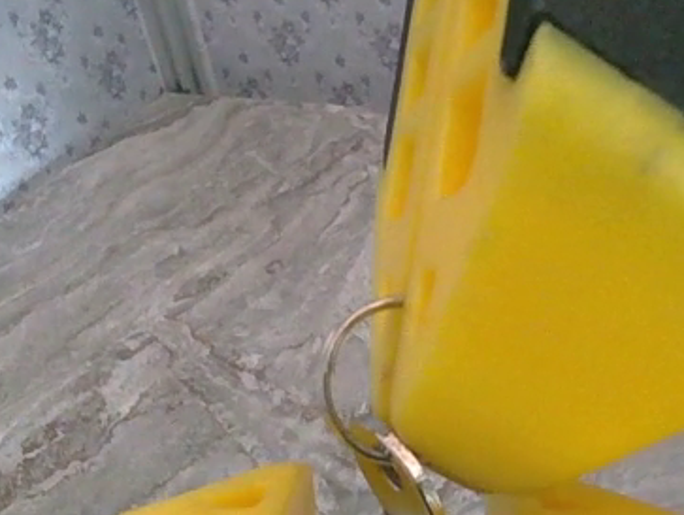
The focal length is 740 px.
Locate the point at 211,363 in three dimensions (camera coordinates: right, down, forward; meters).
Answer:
(-0.077, 0.062, 0.447)

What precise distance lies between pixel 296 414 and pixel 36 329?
0.659ft

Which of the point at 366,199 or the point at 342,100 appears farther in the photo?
the point at 342,100

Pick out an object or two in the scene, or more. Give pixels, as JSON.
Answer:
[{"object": "key ring", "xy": [353, 361]}]

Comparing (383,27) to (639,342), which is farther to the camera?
(383,27)

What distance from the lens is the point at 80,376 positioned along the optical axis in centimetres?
45.3

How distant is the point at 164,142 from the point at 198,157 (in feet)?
0.172

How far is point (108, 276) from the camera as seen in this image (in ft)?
1.737

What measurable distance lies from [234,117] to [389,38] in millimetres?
166

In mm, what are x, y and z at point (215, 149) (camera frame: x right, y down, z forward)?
(-111, -95, 655)

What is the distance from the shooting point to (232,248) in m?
0.536

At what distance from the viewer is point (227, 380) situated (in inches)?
17.07

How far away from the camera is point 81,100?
72.0 cm

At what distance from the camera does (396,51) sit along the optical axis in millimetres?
645

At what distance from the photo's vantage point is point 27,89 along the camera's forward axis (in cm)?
66.6

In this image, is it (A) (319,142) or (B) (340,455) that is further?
(A) (319,142)

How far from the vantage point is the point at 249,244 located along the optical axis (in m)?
0.537

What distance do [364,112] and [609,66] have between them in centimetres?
64.7
